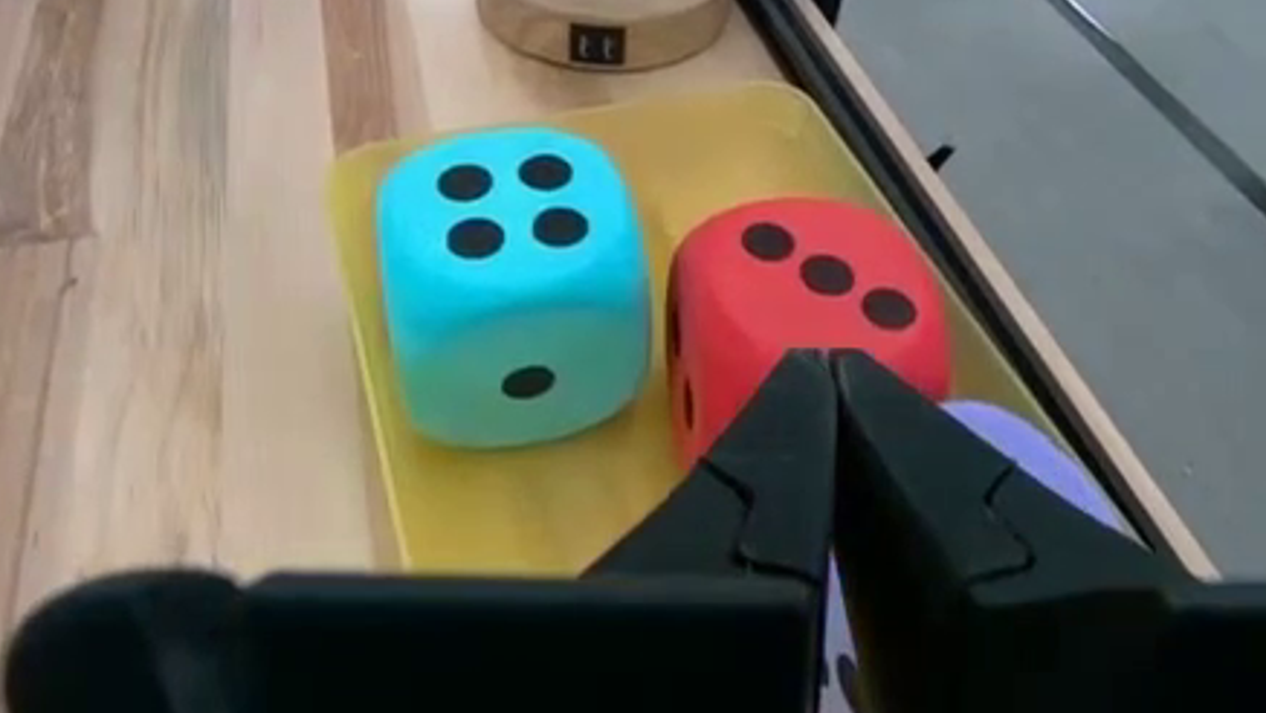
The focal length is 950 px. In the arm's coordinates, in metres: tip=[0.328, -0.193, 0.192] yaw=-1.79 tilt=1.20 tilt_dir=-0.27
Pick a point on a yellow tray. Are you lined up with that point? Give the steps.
Yellow tray: at (520, 511)
Spot straight below the gripper: below the image
Gap right in the image: about -0.057 m
Gap up in the image: about 0.097 m
Image right, in the arm's axes = (cos(yaw), sin(yaw)) = (cos(-1.79), sin(-1.79)) = (-0.217, -0.976)
Image up, in the arm's axes = (-sin(yaw), cos(yaw)) = (0.976, -0.217)
Move = gap right * image right + gap up * image up = -0.057 * (-0.217, -0.976) + 0.097 * (0.976, -0.217) = (0.107, 0.035) m
Goal = tip + move = (0.328, -0.193) + (0.107, 0.035) = (0.435, -0.158) m
Length of the move = sqrt(0.107^2 + 0.035^2) = 0.113 m
Lined up (within 0.02 m)? 0.113 >= 0.02, so no
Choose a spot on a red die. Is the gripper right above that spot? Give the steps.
Red die: at (798, 268)
Spot straight below the gripper: below the image
Gap right in the image: about 0.022 m
Gap up in the image: about 0.138 m
Image right, in the arm's axes = (cos(yaw), sin(yaw)) = (cos(-1.79), sin(-1.79)) = (-0.217, -0.976)
Image up, in the arm's axes = (-sin(yaw), cos(yaw)) = (0.976, -0.217)
Move = gap right * image right + gap up * image up = 0.022 * (-0.217, -0.976) + 0.138 * (0.976, -0.217) = (0.130, -0.051) m
Goal = tip + move = (0.328, -0.193) + (0.130, -0.051) = (0.458, -0.244) m
Length of the move = sqrt(0.130^2 + (-0.051)^2) = 0.140 m
Lined up (within 0.02 m)? 0.140 >= 0.02, so no
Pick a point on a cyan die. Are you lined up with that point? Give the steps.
Cyan die: at (508, 218)
Spot straight below the gripper: below the image
Gap right in the image: about -0.068 m
Gap up in the image: about 0.148 m
Image right, in the arm's axes = (cos(yaw), sin(yaw)) = (cos(-1.79), sin(-1.79)) = (-0.217, -0.976)
Image up, in the arm's axes = (-sin(yaw), cos(yaw)) = (0.976, -0.217)
Move = gap right * image right + gap up * image up = -0.068 * (-0.217, -0.976) + 0.148 * (0.976, -0.217) = (0.159, 0.034) m
Goal = tip + move = (0.328, -0.193) + (0.159, 0.034) = (0.487, -0.159) m
Length of the move = sqrt(0.159^2 + 0.034^2) = 0.163 m
Lined up (within 0.02 m)? 0.163 >= 0.02, so no
